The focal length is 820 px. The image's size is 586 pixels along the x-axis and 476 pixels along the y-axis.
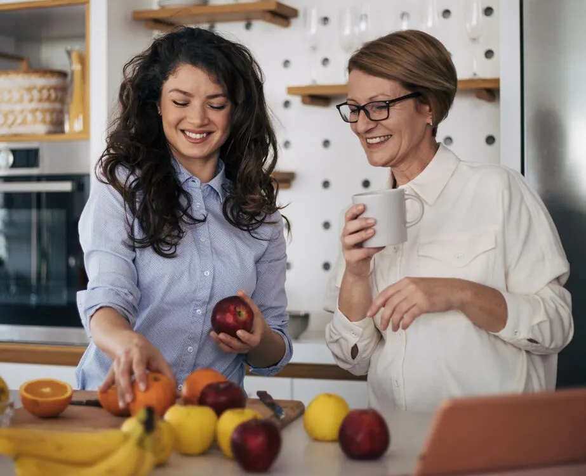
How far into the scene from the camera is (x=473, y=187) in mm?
1758

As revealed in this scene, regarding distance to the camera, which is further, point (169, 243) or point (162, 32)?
point (162, 32)

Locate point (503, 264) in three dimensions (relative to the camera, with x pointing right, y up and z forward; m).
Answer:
(0.44, -0.06, 1.70)

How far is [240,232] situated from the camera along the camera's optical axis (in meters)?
1.75

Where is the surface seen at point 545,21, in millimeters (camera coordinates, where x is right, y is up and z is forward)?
(730, 629, 2381)

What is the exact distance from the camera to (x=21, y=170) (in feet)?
9.89

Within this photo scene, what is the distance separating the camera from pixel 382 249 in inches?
64.4

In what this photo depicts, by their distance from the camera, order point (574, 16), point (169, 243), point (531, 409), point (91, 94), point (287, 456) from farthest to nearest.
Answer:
point (91, 94)
point (574, 16)
point (169, 243)
point (287, 456)
point (531, 409)

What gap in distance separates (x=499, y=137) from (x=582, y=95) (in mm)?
564

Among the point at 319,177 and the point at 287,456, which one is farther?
the point at 319,177

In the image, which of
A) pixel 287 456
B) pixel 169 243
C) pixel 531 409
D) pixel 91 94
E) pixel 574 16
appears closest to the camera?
pixel 531 409

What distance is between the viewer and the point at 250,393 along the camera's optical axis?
2.77 m

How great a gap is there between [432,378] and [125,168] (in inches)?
29.9

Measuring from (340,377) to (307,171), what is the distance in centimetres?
87

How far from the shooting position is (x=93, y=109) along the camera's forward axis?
291 centimetres

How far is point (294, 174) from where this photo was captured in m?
3.10

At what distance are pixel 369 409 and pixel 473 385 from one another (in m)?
0.57

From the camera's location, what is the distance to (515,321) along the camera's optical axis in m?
1.62

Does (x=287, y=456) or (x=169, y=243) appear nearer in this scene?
(x=287, y=456)

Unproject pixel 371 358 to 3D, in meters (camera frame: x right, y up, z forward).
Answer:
(0.17, -0.26, 1.79)

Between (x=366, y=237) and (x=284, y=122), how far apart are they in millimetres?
1707

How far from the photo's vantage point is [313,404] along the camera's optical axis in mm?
1239

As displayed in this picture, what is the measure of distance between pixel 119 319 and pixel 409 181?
733 millimetres
